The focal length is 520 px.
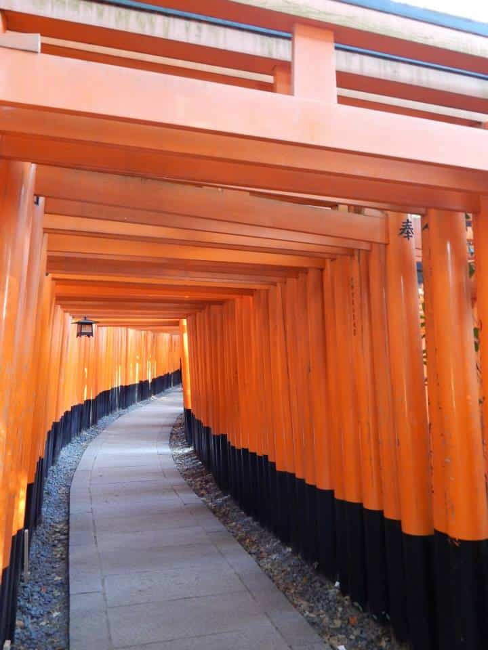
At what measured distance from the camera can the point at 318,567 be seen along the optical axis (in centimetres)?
475

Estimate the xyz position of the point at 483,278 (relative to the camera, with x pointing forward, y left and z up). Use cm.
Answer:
(288, -132, 26)

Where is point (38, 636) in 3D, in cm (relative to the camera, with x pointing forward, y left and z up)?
(378, 148, -225)

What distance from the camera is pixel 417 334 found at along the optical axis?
3.60 metres

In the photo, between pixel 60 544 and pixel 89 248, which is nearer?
pixel 89 248

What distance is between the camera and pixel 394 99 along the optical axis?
134 inches

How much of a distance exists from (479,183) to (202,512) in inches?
225

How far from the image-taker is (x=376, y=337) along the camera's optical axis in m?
3.86

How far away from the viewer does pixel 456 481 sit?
3.01 metres

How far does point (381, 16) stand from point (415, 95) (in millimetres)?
665

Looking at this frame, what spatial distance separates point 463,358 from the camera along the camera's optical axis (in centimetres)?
306

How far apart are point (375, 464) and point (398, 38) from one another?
2807 millimetres

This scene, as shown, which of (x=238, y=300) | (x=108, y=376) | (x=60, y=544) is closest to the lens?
(x=60, y=544)

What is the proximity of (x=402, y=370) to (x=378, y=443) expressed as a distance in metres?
0.68

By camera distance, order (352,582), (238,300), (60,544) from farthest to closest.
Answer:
(238,300), (60,544), (352,582)

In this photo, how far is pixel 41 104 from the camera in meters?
1.65

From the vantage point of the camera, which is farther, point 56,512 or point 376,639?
point 56,512

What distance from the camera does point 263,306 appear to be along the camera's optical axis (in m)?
6.08

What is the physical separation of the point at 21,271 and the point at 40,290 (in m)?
1.66

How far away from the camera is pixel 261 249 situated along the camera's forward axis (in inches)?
163

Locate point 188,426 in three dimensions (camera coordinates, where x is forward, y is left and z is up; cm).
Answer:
(1203, 127, -234)

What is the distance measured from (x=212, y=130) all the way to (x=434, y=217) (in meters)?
1.84

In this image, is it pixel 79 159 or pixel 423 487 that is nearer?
pixel 79 159
